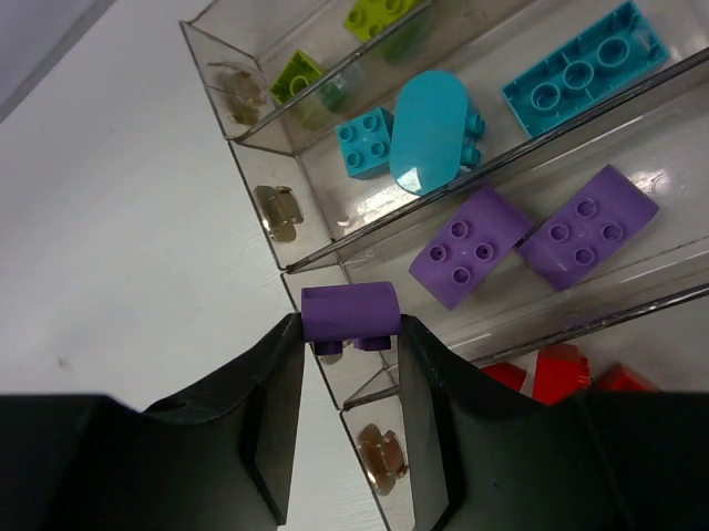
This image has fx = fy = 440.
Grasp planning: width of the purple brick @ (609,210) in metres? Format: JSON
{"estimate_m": 0.032}
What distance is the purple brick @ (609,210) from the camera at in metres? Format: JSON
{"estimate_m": 0.203}
